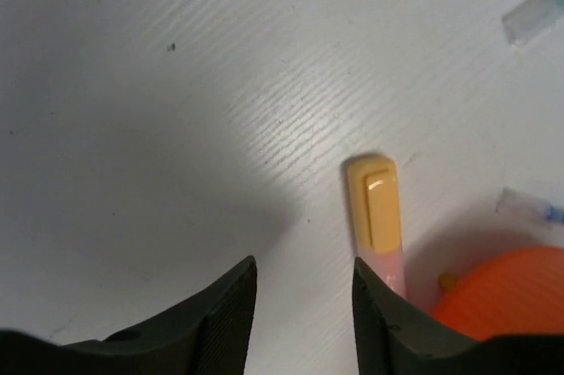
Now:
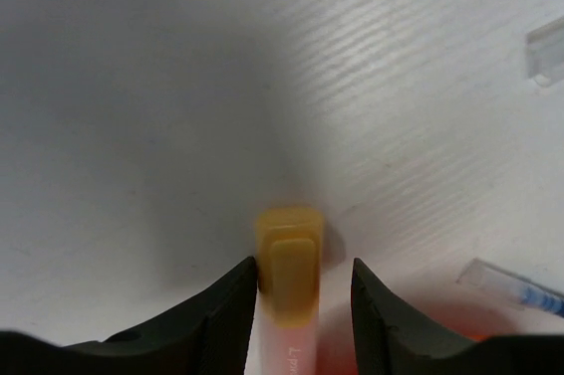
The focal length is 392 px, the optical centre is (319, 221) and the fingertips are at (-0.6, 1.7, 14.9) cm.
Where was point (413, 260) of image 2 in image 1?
[460, 194]
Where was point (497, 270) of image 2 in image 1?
[523, 195]
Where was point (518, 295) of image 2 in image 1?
[543, 213]
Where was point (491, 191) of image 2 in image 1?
[504, 131]
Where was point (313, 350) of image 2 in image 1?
[402, 276]
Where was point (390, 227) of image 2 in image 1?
[440, 168]
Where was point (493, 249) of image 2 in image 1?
[516, 177]
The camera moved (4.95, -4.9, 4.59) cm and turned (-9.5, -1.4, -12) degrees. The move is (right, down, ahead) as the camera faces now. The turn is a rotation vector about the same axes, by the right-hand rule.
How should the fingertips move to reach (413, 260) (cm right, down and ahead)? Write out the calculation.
In image 1: (460, 194)
Lens distortion: small
Corrected for the turn = (460, 194) rotated by (9.5, 1.4, 12) degrees = (483, 159)
Disparity in y = 159 - 260 = -101 px
Pixels from centre = 159 - 221 = -62 px
Depth = (focal length × move down - pixels from centre × move ahead) / disparity = (392 × (-4.9) - (-62) × 4.59) / (-101) = (-1920.8 - (-284.58)) / (-101) = -1636.22 / (-101) = 16.2 cm
Right of the camera = (x - centre x) × depth / focal length = (413 - 319) × 16.2 / 392 = 3.9 cm
Down from the camera = (y - centre y) × depth / focal length = (260 - 221) × 16.2 / 392 = 1.6 cm
From the fingertips = (right, down, depth) - fingertips = (3.9, 1.6, 16.2) - (-0.6, 1.7, 14.9) = (4.5, -0.1, 1.3) cm
If I closed now, would that point be between the fingertips? maybe
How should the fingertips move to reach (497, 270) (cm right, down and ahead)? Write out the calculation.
In image 1: (523, 195)
Lens distortion: small
Corrected for the turn = (523, 195) rotated by (9.5, 1.4, 12) degrees = (547, 174)
Disparity in y = 174 - 270 = -96 px
Pixels from centre = 174 - 221 = -47 px
Depth = (focal length × move down - pixels from centre × move ahead) / disparity = (392 × (-4.9) - (-47) × 4.59) / (-96) = (-1920.8 - (-215.73)) / (-96) = -1705.07 / (-96) = 17.8 cm
Right of the camera = (x - centre x) × depth / focal length = (497 - 319) × 17.8 / 392 = 8.1 cm
Down from the camera = (y - centre y) × depth / focal length = (270 - 221) × 17.8 / 392 = 2.2 cm
From the fingertips = (right, down, depth) - fingertips = (8.1, 2.2, 17.8) - (-0.6, 1.7, 14.9) = (8.7, 0.5, 2.9) cm
If I closed now, would that point be between the fingertips? no
